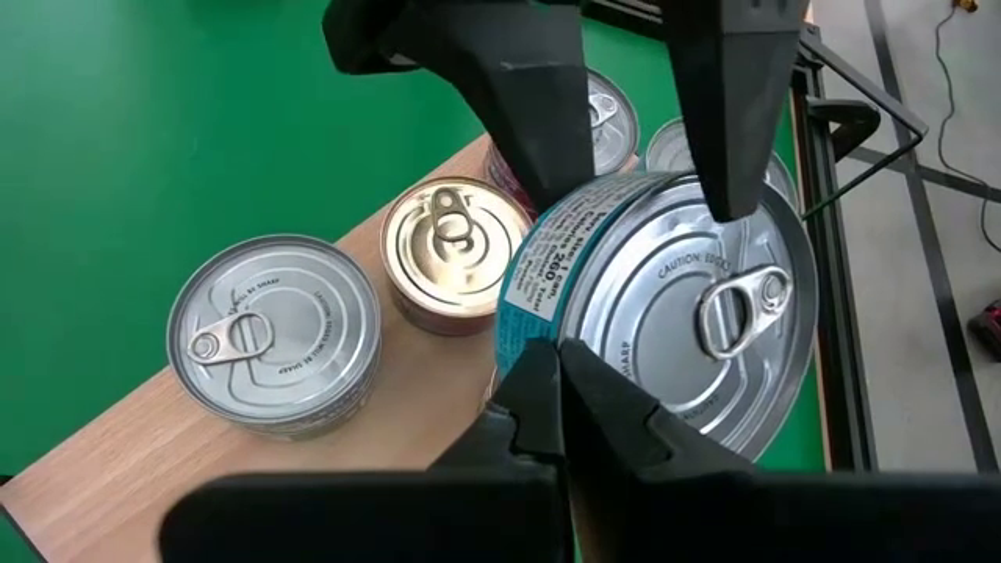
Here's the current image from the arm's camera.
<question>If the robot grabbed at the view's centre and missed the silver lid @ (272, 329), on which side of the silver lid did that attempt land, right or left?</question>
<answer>right</answer>
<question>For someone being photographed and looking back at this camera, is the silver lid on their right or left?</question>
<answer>right</answer>
